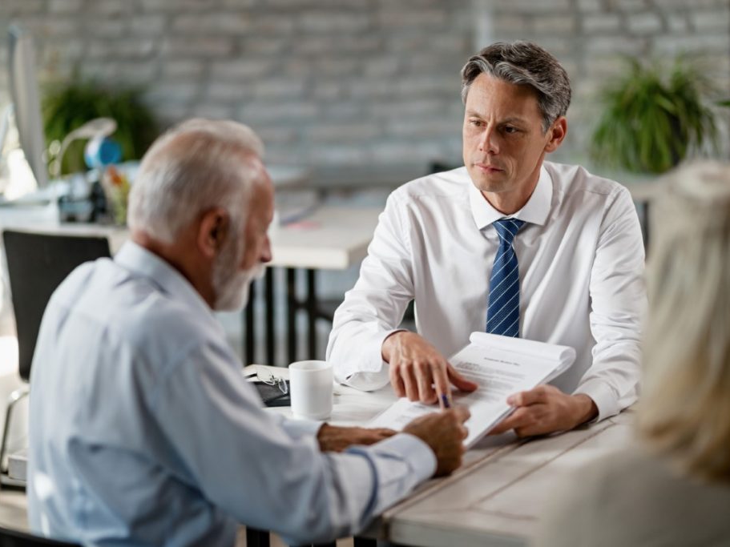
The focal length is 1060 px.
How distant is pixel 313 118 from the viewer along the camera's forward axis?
5.91 meters

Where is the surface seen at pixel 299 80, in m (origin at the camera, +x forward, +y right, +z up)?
(5.86, -0.36, 1.07)

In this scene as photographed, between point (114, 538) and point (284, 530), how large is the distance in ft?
0.71

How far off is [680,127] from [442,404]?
3624 mm

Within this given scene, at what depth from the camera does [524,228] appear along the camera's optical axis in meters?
2.23

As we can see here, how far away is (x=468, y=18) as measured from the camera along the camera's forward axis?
5787 mm

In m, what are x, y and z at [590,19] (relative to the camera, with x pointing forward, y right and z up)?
(5.49, 1.17, 1.32)

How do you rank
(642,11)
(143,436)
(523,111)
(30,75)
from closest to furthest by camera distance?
1. (143,436)
2. (523,111)
3. (30,75)
4. (642,11)

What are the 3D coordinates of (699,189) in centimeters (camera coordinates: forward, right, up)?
(104, 33, 8)

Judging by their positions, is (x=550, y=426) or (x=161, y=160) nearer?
(x=161, y=160)

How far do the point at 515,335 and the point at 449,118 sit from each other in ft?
12.6

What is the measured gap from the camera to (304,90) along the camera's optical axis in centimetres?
587

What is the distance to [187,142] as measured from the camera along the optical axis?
1.39 metres

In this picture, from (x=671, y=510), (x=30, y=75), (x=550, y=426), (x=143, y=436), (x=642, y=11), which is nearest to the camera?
(x=671, y=510)

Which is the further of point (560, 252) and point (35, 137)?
point (35, 137)

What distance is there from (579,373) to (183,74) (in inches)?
165

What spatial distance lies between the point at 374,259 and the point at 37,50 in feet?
13.9

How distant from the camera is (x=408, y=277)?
2308 millimetres

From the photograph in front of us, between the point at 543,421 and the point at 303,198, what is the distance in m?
4.28

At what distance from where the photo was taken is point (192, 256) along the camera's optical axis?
1.41 m

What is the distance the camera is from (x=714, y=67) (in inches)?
207

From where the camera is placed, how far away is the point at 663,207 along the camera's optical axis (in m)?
1.08
